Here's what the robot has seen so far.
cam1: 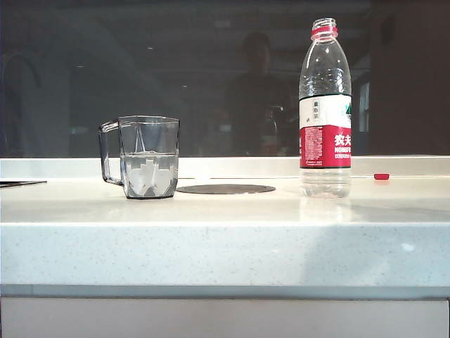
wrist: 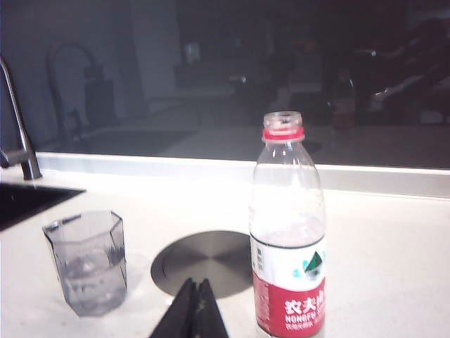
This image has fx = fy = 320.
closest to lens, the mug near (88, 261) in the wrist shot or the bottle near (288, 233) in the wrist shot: The bottle
